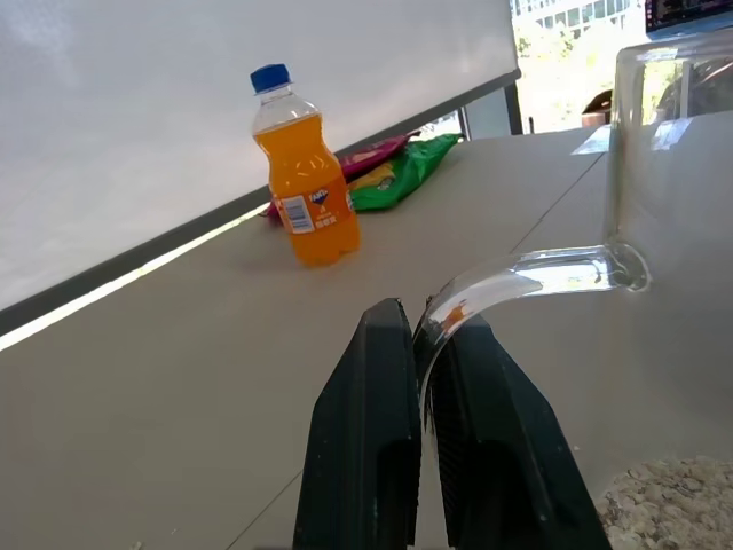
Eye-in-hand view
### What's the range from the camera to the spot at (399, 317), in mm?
Somewhere near 80 mm.

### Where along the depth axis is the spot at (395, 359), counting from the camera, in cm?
Roughly 7.2 cm.

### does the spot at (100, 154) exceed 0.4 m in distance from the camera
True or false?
True.

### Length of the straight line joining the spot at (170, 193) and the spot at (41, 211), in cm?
Around 16.0 cm, point to point.

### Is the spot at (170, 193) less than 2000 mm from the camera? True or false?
True.

